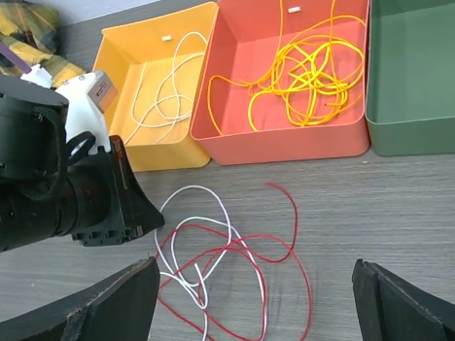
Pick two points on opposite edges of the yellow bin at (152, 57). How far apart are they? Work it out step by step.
Actual span ≈ 20.6 cm
Edges: (149, 170), (157, 17)
Span in pixels = √((157 − 149)² + (170 − 17)²) = 153 px
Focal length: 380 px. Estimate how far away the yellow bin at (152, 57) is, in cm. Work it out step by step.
Depth = focal length × actual span ÷ span in pixels = 380 × 20.6 ÷ 153 = 51.2 cm
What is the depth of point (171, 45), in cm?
53.3
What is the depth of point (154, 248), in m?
0.443
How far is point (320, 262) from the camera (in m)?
0.367
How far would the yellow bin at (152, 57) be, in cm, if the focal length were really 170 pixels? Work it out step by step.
Depth = focal length × actual span ÷ span in pixels = 170 × 20.6 ÷ 153 = 22.9 cm
